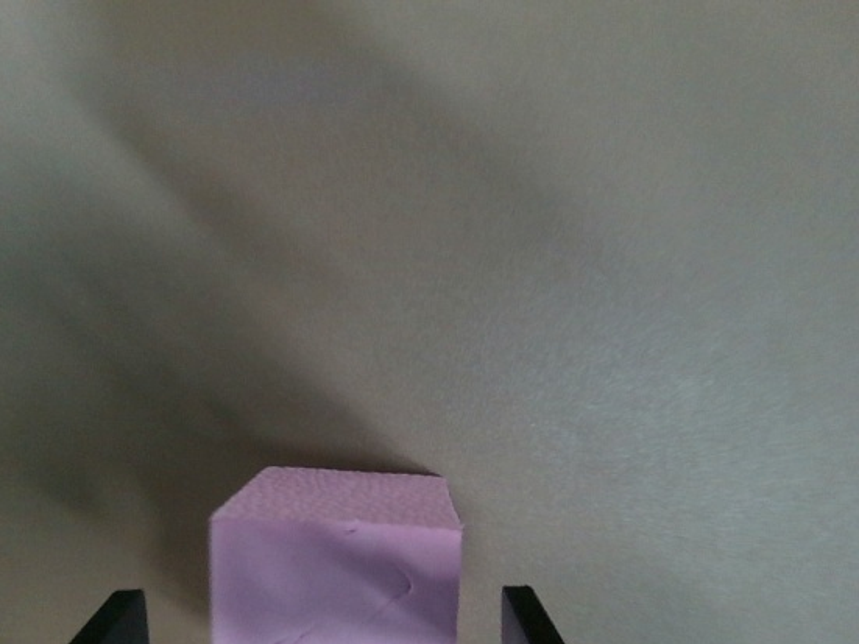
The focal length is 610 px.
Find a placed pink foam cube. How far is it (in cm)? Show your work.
Location: (335, 565)
Edges: (212, 608), (457, 608)
Apparent span = 457 - 212 = 245 px
Actual span ≈ 5.8 cm
Distance = focal length × actual span / apparent span = 610 × 5.8 / 245 = 14.4 cm
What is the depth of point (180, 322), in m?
0.201
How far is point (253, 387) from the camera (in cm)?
20.1
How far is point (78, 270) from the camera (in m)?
0.203
